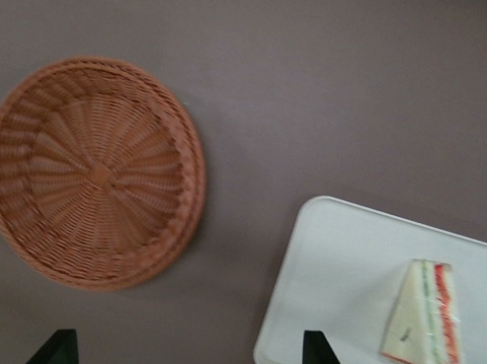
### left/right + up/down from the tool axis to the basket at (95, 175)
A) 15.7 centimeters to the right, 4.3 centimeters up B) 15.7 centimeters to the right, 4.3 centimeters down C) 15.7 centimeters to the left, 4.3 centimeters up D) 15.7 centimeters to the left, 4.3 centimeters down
C

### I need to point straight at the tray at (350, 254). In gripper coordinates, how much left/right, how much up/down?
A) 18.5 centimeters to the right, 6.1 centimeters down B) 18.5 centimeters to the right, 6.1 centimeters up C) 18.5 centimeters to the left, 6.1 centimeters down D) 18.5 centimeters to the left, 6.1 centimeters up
A

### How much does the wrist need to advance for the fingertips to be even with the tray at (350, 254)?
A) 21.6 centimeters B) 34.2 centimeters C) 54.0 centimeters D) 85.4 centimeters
B

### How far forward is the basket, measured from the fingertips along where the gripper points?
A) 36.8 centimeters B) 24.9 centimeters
A

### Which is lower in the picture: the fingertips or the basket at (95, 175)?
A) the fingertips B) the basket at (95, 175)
A

